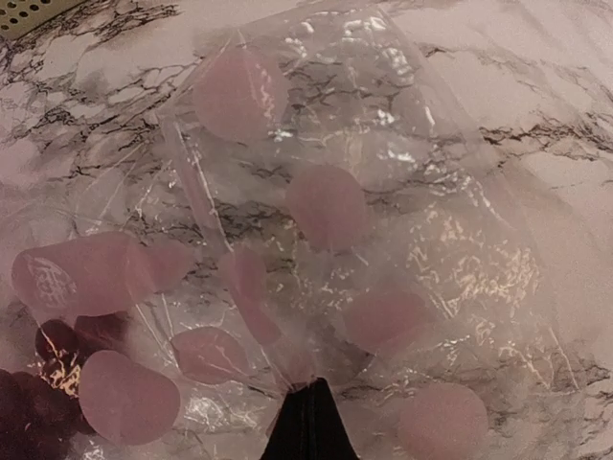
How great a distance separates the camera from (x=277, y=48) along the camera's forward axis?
0.481 ft

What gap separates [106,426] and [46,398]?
4.7cm

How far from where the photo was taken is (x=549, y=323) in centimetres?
11.0

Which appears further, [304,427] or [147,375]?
[147,375]

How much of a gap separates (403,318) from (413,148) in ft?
0.227

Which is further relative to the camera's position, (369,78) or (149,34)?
(149,34)

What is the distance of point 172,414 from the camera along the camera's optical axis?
124mm

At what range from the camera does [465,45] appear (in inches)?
5.31

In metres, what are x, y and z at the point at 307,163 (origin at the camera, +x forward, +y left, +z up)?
(0.135, -0.004, 0.026)

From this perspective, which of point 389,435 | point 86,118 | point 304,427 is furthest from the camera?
point 86,118

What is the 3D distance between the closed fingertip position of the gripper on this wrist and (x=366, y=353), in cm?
3.5

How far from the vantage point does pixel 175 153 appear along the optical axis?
14.4cm

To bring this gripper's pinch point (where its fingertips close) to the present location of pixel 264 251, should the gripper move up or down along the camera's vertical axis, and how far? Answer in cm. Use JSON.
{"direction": "up", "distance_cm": 4.2}

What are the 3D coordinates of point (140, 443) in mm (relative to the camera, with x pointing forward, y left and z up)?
(123, 77, -104)

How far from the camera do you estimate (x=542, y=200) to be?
119mm

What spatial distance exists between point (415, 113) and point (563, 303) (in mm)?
108

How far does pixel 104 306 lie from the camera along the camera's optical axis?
0.447 ft

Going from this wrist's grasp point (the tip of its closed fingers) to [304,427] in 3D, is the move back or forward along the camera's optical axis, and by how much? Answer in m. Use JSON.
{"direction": "back", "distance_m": 0.026}

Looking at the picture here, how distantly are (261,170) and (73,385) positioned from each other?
0.149 m

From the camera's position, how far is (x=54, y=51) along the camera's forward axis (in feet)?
0.579

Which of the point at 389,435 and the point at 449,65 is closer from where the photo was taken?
the point at 389,435

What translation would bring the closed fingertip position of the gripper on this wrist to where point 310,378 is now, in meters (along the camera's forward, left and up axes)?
(0.027, -0.002, -0.008)

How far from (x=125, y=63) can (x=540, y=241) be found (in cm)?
23.4

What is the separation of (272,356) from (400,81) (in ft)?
0.427

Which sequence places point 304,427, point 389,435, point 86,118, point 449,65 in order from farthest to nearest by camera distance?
point 86,118 > point 449,65 > point 389,435 > point 304,427

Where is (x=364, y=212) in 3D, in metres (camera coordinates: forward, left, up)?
(0.128, -0.026, 0.006)

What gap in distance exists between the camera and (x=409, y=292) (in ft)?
0.396
